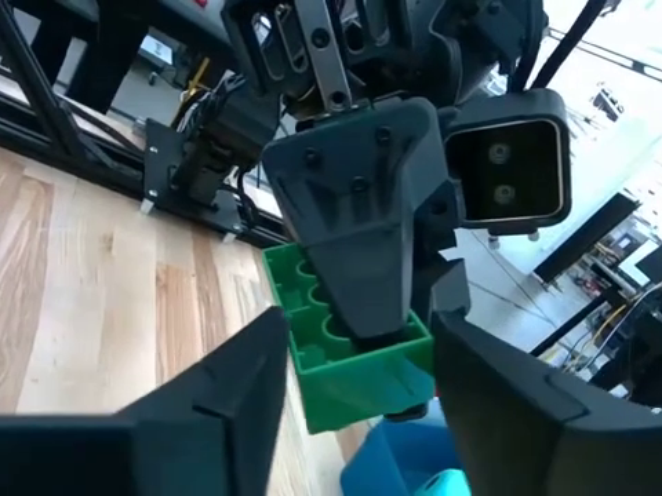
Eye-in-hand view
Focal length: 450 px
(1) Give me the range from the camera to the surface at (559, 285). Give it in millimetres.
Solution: I'd say 6343 mm.
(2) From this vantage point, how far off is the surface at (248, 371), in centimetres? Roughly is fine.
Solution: Depth: 7 cm.
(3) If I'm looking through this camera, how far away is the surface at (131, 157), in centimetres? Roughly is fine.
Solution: About 53 cm from the camera.
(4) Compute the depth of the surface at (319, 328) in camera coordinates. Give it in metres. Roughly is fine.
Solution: 0.12 m, roughly.
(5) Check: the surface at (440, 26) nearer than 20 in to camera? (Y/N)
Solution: Y
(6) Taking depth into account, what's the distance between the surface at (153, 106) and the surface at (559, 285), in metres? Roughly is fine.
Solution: I'd say 5.71 m.
